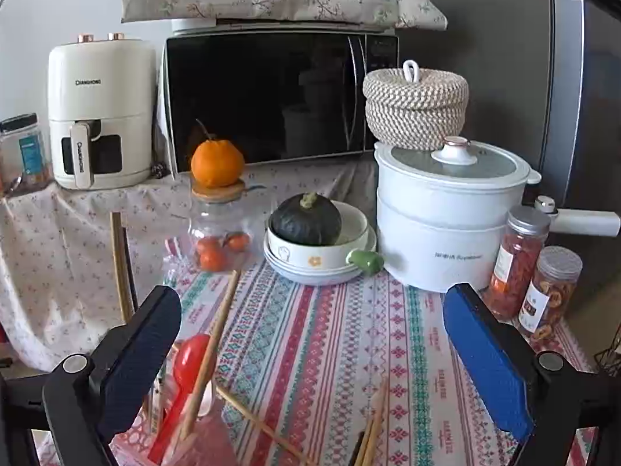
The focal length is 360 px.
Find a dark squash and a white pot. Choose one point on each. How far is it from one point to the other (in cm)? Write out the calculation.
Dark squash: pixel (306, 218), depth ≈ 49.9 cm
White pot: pixel (445, 202), depth ≈ 41.4 cm
Offset across the image ≈ 17.1 cm
Depth offset = 49.9 − 41.4 = 8.5 cm
Straight-line distance = √(offset across the image² + depth offset²) = √(17.1² + 8.5²) = 19.1 cm
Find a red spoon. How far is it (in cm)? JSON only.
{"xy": [187, 362], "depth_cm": 18.6}
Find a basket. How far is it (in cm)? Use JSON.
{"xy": [413, 105], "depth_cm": 46.7}
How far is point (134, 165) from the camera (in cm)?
64.0
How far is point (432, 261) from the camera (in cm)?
44.9
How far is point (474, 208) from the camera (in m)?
0.41
